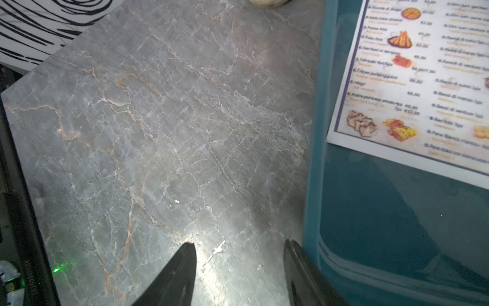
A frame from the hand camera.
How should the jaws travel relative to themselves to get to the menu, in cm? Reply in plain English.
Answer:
Travel 15.6 centimetres right, 4.8 centimetres up and 9.3 centimetres forward.
